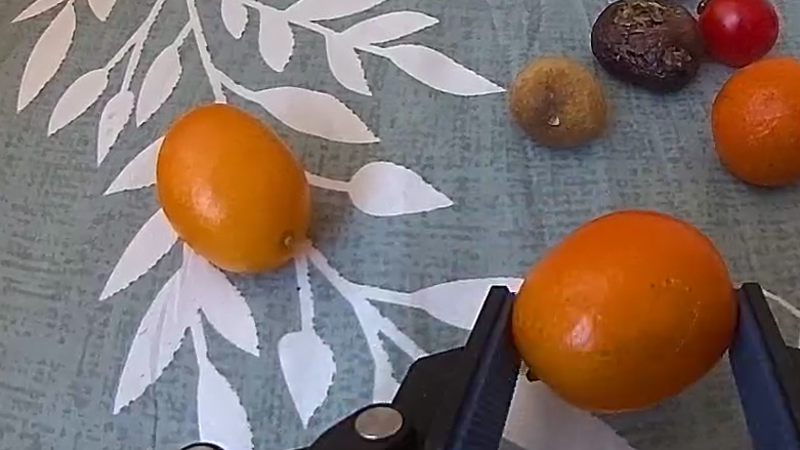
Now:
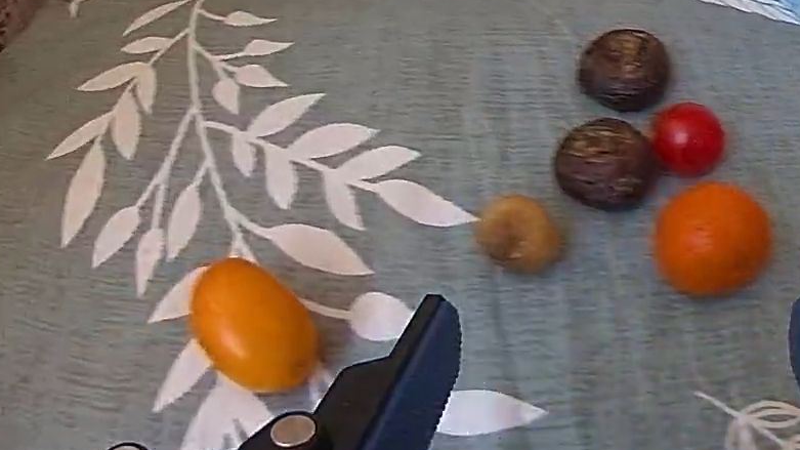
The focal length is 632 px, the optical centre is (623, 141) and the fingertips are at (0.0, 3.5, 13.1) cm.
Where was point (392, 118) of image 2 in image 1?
out of view
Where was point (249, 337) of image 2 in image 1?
[225, 201]
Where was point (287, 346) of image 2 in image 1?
[272, 216]
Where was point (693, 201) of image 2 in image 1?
[763, 74]
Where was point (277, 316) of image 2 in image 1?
[262, 178]
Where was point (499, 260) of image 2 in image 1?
[531, 132]
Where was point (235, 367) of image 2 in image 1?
[205, 239]
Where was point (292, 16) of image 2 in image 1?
out of view
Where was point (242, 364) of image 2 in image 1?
[215, 235]
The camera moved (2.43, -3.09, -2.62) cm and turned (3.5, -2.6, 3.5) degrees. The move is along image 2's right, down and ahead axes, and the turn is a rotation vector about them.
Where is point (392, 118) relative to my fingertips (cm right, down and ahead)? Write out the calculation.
Match in image 1: out of view, so can't triangulate
Estimated depth ≈ 25.8 cm
Right of the camera ≈ -9.9 cm
Down from the camera ≈ -1.0 cm
From the fingertips = (right, down, depth) − fingertips = (-9.9, -1.0, 25.8) − (0.0, 3.5, 13.1) = (-9.9, -4.5, 12.7) cm
Is that point where the fingertips would close? no
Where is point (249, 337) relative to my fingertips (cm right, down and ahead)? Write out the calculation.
Match in image 1: (225, 201)
Lens distortion: too large to triangulate
Estimated depth ≈ 14.9 cm
Right of the camera ≈ -10.5 cm
Down from the camera ≈ 5.5 cm
From the fingertips = (right, down, depth) − fingertips = (-10.5, 5.5, 14.9) − (0.0, 3.5, 13.1) = (-10.5, 2.0, 1.8) cm
Is that point where the fingertips would close? no
